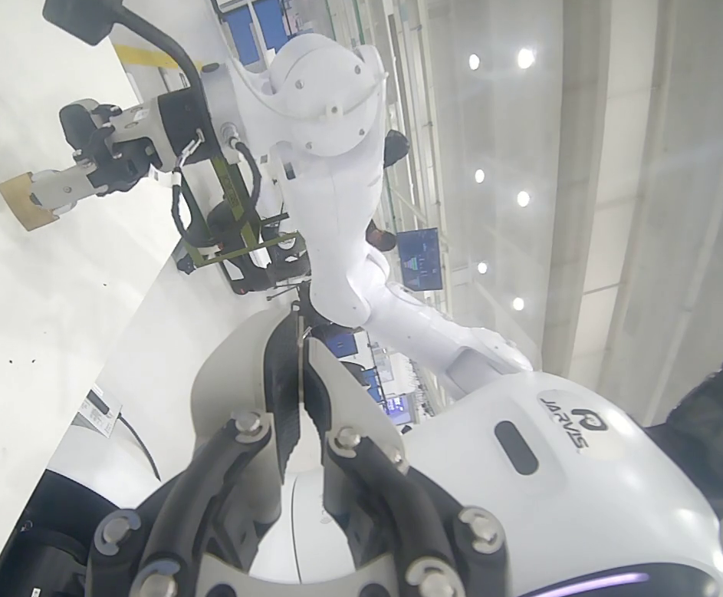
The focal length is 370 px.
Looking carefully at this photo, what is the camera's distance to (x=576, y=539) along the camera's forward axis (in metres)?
0.320

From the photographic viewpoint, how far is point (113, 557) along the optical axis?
0.057 meters

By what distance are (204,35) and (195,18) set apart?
0.175 meters

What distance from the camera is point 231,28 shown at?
4737 millimetres

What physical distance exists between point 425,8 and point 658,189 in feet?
11.009

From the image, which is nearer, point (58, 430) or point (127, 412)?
point (58, 430)

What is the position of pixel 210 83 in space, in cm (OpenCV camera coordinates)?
(-11.5, -16.5, 28.2)

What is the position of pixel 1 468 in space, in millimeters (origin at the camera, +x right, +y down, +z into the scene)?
(-255, 118, 207)

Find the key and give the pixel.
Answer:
(299, 314)

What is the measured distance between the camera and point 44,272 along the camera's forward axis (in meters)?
0.307

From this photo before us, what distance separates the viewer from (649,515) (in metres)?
0.322

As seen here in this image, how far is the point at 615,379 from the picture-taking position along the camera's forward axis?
182.83 inches

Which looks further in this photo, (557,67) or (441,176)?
(441,176)

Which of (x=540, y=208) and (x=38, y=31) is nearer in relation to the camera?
(x=38, y=31)

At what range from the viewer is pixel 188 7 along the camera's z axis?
3.837 metres

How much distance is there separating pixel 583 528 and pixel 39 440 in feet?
1.558

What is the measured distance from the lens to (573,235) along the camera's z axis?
4.422 meters

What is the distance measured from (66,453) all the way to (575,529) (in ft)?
2.389
